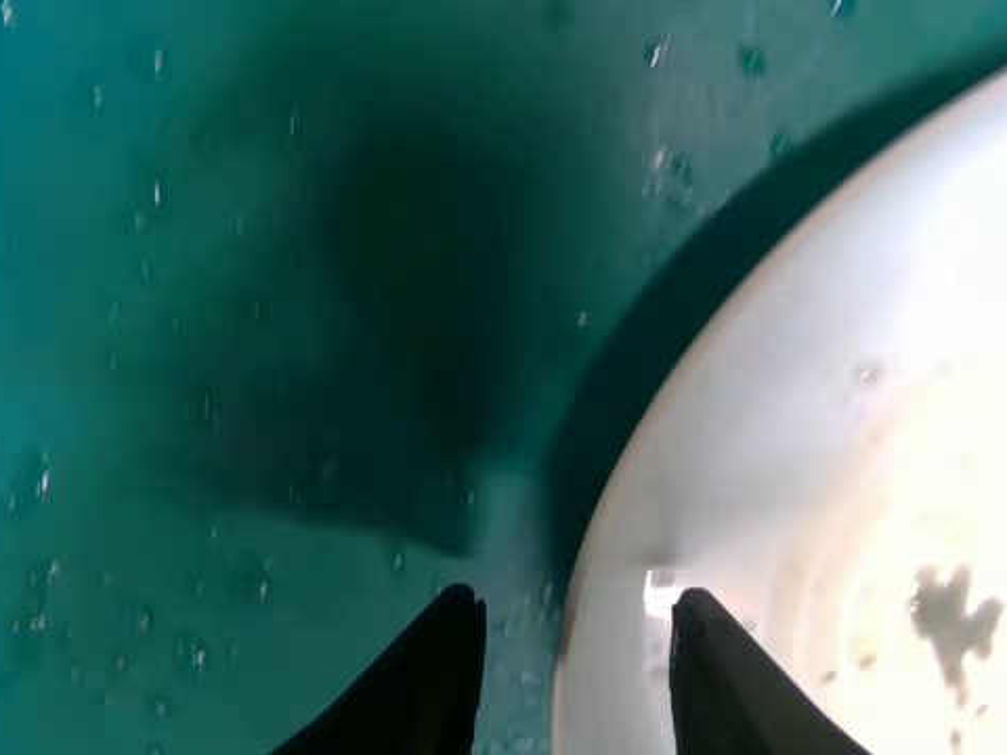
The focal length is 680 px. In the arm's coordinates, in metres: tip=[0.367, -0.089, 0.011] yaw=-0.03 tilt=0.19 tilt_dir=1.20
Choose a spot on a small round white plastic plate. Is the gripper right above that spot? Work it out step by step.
Small round white plastic plate: pixel (953, 420)
Going straight down, the gripper lands at: (566, 569)
Error right in the picture ~ 0.056 m
Error up in the picture ~ 0.026 m
Picture right, in the arm's axes = (cos(yaw), sin(yaw)) = (cos(-0.03), sin(-0.03)) = (1.000, -0.030)
Picture up, in the arm's axes = (-sin(yaw), cos(yaw)) = (0.030, 1.000)
Move = error right * picture right + error up * picture up = 0.056 * (1.000, -0.030) + 0.026 * (0.030, 1.000) = (0.057, 0.024) m
New position = tip + move = (0.367, -0.089) + (0.057, 0.024) = (0.424, -0.065) m
Distance to move = sqrt(0.057**2 + 0.024**2) = 0.062 m
Lined up (within 0.02 m)? 0.062 >= 0.02, so no
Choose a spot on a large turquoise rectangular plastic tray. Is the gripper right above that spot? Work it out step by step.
Large turquoise rectangular plastic tray: pixel (156, 317)
Going straight down, the gripper lands at: (566, 569)
Error right in the picture ~ -0.057 m
Error up in the picture ~ 0.040 m
Picture right, in the arm's axes = (cos(yaw), sin(yaw)) = (cos(-0.03), sin(-0.03)) = (1.000, -0.030)
Picture up, in the arm's axes = (-sin(yaw), cos(yaw)) = (0.030, 1.000)
Move = error right * picture right + error up * picture up = -0.057 * (1.000, -0.030) + 0.040 * (0.030, 1.000) = (-0.056, 0.042) m
New position = tip + move = (0.367, -0.089) + (-0.056, 0.042) = (0.311, -0.047) m
Distance to move = sqrt((-0.056)**2 + 0.042**2) = 0.070 m
Lined up (within 0.02 m)? 0.070 >= 0.02, so no
